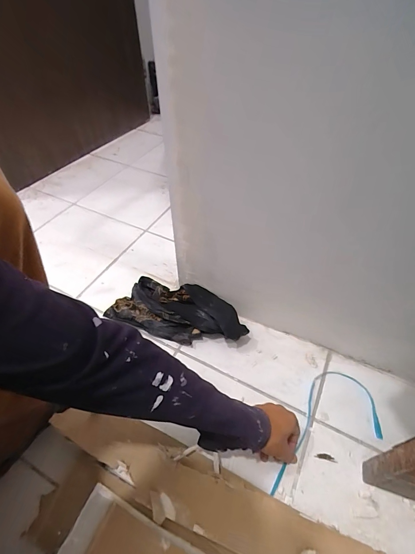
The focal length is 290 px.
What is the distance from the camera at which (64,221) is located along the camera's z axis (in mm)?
948

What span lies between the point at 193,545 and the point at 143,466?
12.3cm

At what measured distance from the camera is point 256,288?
2.009ft

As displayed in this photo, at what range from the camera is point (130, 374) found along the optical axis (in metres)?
0.318

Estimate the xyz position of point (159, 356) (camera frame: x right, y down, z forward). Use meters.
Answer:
(-0.056, 0.094, 0.340)

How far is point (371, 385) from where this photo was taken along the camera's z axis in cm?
59.6

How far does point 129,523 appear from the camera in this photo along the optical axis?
409 millimetres

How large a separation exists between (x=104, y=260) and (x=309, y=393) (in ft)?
2.050

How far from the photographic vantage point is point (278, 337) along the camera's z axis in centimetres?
66.9

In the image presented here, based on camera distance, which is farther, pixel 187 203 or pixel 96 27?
pixel 96 27

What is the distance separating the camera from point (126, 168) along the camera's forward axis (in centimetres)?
121.1

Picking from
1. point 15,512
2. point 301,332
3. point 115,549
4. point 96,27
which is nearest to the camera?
point 115,549

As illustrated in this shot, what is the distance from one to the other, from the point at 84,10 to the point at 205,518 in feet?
4.247

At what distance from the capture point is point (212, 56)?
24.0 cm

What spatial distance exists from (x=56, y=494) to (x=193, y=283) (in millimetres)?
454

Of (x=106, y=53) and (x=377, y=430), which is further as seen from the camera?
(x=106, y=53)

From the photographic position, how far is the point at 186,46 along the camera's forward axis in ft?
0.959

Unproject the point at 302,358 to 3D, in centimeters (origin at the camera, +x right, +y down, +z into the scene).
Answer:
(20.8, 17.9, 63.4)

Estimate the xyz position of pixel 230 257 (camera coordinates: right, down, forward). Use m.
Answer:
(0.046, -0.040, 0.581)

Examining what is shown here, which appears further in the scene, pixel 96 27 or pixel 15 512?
pixel 96 27

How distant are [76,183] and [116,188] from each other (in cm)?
18.1

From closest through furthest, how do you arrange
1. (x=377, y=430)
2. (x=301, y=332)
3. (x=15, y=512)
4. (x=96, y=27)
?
(x=15, y=512), (x=377, y=430), (x=301, y=332), (x=96, y=27)

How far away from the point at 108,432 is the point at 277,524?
29.3cm
